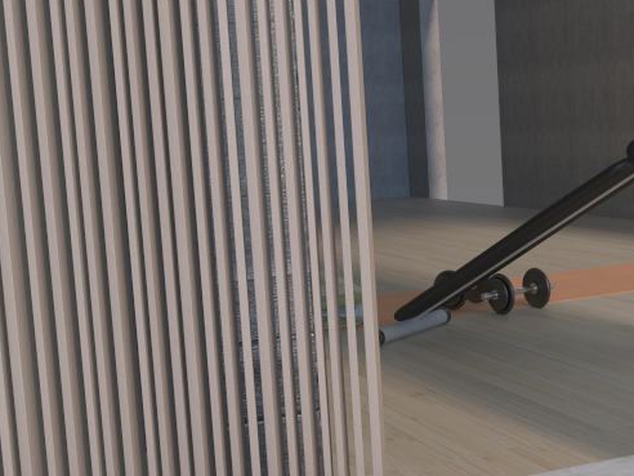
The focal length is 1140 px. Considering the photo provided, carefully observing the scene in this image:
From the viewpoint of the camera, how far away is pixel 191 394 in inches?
68.7

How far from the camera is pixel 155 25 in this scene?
170cm

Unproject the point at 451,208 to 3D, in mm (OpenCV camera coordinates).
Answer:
(1164, -256, 9873)

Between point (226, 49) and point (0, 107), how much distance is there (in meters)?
0.34

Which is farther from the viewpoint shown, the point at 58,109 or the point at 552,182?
the point at 552,182

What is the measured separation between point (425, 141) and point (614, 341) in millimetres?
7033

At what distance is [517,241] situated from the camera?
3.98m

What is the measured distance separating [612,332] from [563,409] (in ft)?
3.64

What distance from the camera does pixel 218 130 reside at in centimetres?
175

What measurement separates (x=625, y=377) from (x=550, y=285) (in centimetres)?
135

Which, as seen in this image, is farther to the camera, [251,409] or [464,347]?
[464,347]

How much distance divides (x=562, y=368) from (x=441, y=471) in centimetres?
112

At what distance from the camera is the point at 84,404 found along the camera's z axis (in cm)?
172

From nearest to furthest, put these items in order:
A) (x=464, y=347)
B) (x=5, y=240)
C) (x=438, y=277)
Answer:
(x=5, y=240)
(x=464, y=347)
(x=438, y=277)

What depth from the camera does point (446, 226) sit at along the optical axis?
27.7 ft

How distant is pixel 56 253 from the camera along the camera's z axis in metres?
1.65

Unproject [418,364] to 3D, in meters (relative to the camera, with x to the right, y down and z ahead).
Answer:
(0.35, 0.44, 4.00)

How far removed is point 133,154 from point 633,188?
681 cm

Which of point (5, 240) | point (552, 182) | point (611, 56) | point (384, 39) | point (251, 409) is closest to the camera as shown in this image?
point (5, 240)

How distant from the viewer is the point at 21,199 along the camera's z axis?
167 centimetres

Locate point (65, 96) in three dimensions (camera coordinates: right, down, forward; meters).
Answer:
(-0.36, -0.20, 1.64)

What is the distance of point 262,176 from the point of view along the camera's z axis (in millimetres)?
1787
